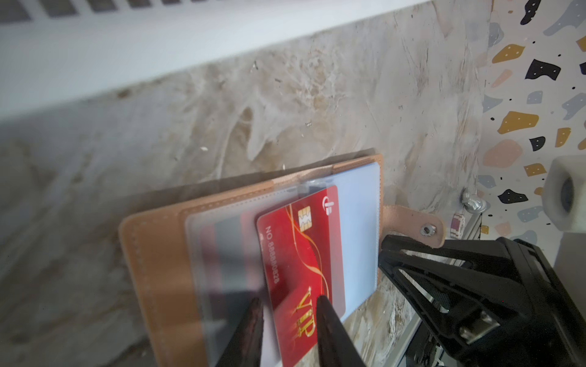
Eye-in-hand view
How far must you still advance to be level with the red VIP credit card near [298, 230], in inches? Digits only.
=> 0.7
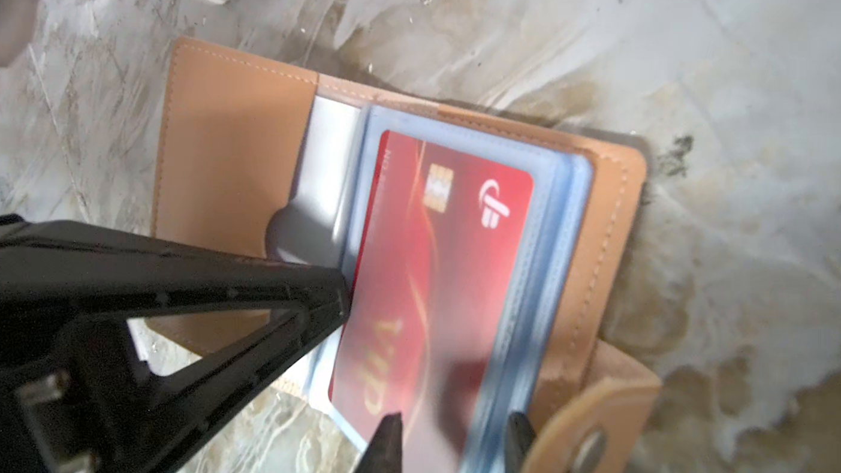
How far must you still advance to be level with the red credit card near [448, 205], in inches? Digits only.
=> 1.1
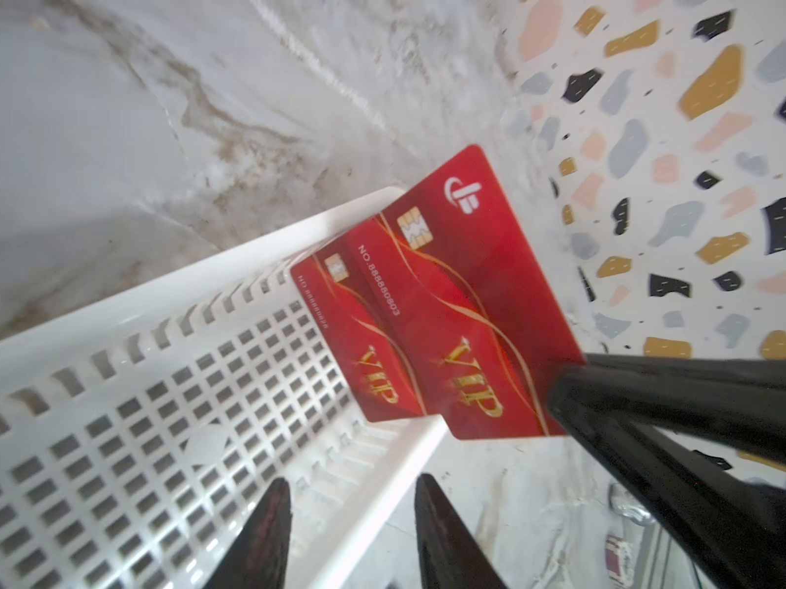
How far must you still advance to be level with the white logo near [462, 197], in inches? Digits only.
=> 1.4
